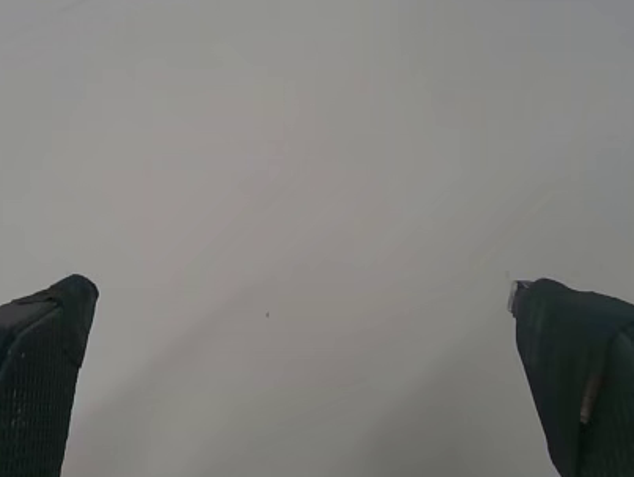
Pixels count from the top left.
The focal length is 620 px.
Estimate the camera's range to the spot at pixel 521,348. Use inches.
~4.0 inches

What's the as-the-crow-flies distance from the spot at pixel 58,293 to the spot at pixel 557,328 (inches)?
~2.8 inches

Give me the range from the camera to the spot at pixel 557,328. Use inches.
~3.5 inches

Give me the range from the camera to the spot at pixel 538,394. Use inches.
~3.7 inches

Are the camera and the spot at pixel 58,293 separated by more than 2 inches? True or false?
True

Range to the spot at pixel 71,369 (inches)?
~3.5 inches

